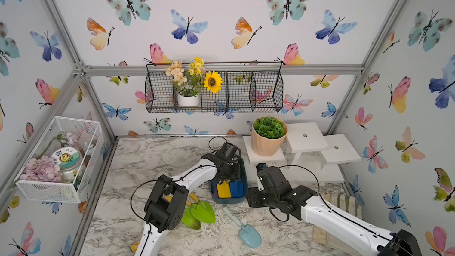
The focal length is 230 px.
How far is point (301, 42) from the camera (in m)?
0.89
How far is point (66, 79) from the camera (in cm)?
89.8
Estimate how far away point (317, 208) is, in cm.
54.5
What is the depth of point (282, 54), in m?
0.93
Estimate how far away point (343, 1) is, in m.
0.78
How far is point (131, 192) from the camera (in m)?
1.02
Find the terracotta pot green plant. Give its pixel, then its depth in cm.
(269, 133), 85.2 cm
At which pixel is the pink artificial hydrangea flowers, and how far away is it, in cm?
(44, 168), 60.9 cm
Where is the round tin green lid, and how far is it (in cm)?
(69, 159), 66.4 cm
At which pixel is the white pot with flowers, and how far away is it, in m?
(192, 78), 0.874 m
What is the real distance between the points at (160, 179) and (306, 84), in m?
0.82
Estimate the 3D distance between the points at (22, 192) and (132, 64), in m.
0.61
